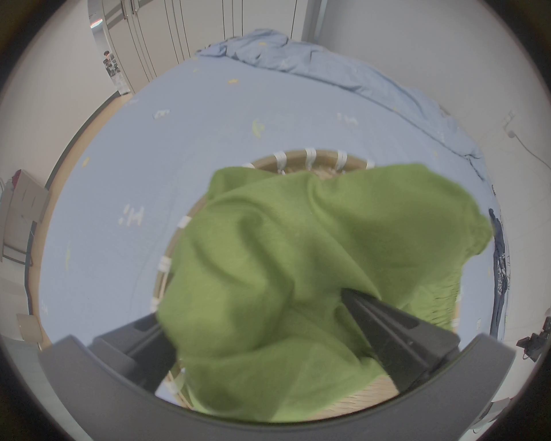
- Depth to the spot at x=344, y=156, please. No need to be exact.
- 117 millimeters
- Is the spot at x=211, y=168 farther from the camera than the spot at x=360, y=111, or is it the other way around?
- the spot at x=360, y=111
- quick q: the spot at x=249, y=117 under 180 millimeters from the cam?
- no
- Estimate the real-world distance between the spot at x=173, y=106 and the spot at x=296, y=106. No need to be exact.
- 280 millimeters
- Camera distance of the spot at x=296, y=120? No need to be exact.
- 237 millimeters
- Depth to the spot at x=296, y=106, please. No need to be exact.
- 256 millimeters
